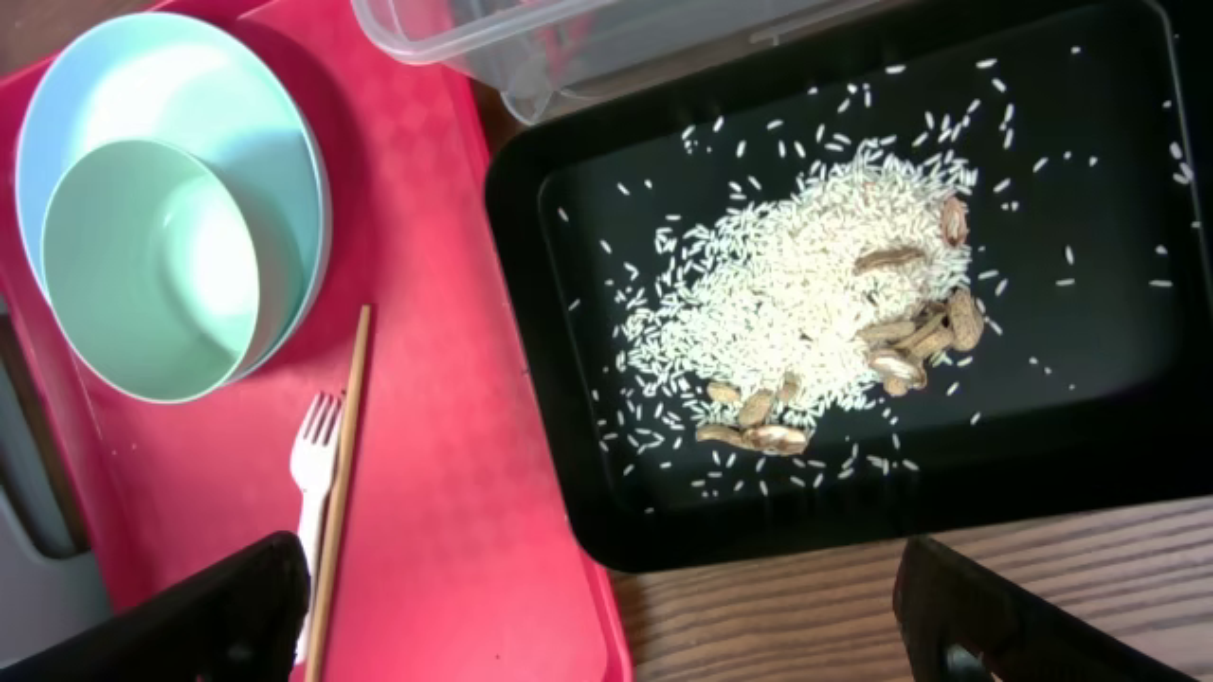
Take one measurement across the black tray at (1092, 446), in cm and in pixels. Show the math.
Real size: about 26.0 cm
Edges: (519, 323), (1193, 229)
Apparent size = sqrt((1193 - 519)^2 + (323 - 229)^2) = 681 px
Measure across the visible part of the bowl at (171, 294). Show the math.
Real size: about 11.7 cm
Edges: (64, 176), (244, 370)
Apparent size = sqrt((244 - 64)^2 + (370 - 176)^2) = 265 px
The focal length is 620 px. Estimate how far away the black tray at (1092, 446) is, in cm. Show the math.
Distance = focal length * real size / apparent size = 620 * 26.0 / 681 = 23.7 cm
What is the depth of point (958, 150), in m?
0.24
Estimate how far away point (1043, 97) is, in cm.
23.2
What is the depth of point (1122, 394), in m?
0.24
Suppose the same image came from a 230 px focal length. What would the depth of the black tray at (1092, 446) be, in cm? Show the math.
Distance = focal length * real size / apparent size = 230 * 26.0 / 681 = 8.8 cm
